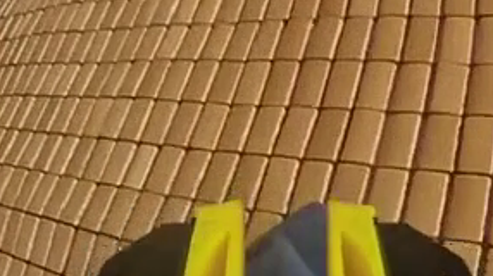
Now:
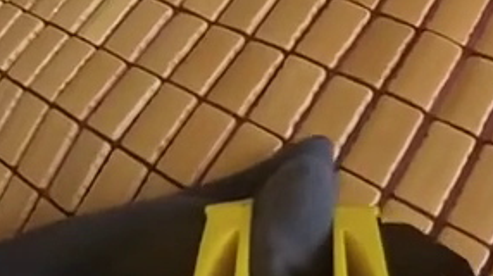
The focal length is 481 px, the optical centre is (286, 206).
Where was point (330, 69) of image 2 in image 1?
[300, 159]
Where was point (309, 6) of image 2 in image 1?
[275, 118]
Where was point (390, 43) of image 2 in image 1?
[335, 126]
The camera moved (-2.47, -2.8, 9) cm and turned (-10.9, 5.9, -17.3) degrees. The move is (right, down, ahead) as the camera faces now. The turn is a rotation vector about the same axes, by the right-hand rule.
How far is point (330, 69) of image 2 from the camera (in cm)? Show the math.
Match in image 1: (300, 159)
Lens distortion: small
With the camera's turn undone = (300, 159) rotated by (10.9, -5.9, 17.3) degrees = (279, 64)
Disparity in x = 279 - 330 = -51 px
Pixels from centre = 279 - 286 = -7 px
Depth = (focal length × move right - pixels from centre × move ahead) / disparity = (481 × (-2.47) - (-7) × 9) / (-51) = (-1188.07 - (-63)) / (-51) = -1125.07 / (-51) = 22.1 cm
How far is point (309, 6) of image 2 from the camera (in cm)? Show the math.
Match in image 1: (275, 118)
Lens distortion: too large to triangulate
Depth by eye ≈ 23.2 cm
